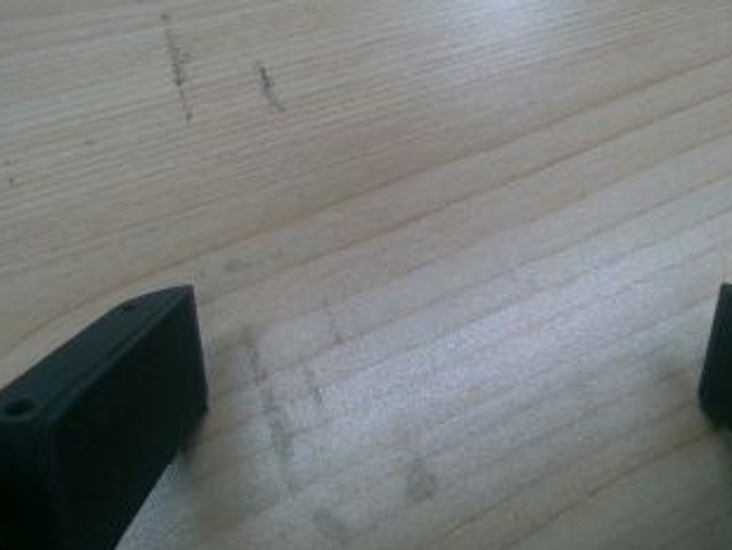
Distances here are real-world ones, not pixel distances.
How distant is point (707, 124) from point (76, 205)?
0.160 meters

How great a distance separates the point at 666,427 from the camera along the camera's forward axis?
0.098 meters

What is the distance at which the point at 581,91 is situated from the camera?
13.4 centimetres

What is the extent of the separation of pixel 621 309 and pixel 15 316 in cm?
13.2

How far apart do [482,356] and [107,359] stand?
0.070 m

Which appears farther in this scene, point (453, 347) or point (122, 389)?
point (453, 347)

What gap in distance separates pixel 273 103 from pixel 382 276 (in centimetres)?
5.8

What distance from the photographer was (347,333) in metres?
0.111

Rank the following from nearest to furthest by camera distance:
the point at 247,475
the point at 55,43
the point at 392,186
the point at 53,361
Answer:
1. the point at 53,361
2. the point at 247,475
3. the point at 392,186
4. the point at 55,43

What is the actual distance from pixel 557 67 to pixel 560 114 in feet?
0.054

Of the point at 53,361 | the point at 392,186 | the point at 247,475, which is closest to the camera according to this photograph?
the point at 53,361

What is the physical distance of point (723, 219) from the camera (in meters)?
0.117

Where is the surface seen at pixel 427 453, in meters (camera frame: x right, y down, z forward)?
(0.012, 0.035, 0.099)

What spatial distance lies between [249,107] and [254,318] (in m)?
0.059

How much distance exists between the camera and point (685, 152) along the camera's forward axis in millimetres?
125

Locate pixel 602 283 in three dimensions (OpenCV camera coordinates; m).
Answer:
(0.053, 0.002, 0.112)

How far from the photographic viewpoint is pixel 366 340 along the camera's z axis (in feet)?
0.360

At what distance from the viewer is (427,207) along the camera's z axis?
0.122m

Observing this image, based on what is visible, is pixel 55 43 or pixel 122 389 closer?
pixel 122 389

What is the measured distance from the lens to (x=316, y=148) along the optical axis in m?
0.131

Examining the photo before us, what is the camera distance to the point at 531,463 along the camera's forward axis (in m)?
0.097

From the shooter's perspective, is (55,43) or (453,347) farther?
(55,43)

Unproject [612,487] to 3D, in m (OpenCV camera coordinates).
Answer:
(0.047, 0.040, 0.094)
